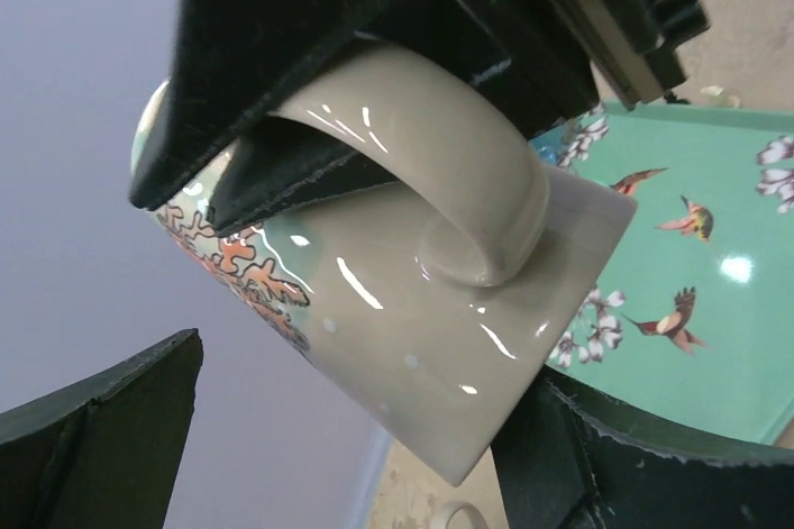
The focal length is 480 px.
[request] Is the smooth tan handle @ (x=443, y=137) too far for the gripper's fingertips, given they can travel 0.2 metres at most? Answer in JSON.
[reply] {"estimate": false}
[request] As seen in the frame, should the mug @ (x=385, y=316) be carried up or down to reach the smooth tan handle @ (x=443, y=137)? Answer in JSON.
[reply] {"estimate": "up"}
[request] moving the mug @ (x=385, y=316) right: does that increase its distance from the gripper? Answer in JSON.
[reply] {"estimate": true}
